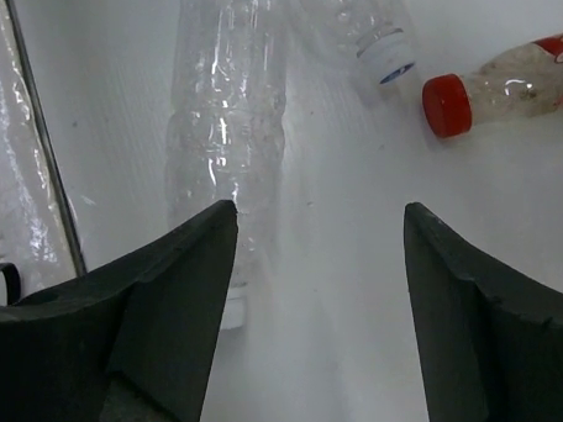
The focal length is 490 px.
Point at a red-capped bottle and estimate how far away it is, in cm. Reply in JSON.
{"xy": [548, 74], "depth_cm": 30.2}
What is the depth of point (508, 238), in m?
0.332
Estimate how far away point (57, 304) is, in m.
0.072
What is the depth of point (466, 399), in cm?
7.8
